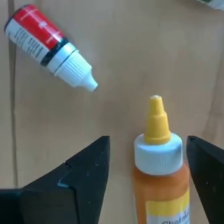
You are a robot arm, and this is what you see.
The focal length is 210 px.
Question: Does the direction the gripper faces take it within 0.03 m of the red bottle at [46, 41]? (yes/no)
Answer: No.

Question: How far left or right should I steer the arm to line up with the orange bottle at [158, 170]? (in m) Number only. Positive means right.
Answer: 0.002

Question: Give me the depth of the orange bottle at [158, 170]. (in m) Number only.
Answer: 0.103

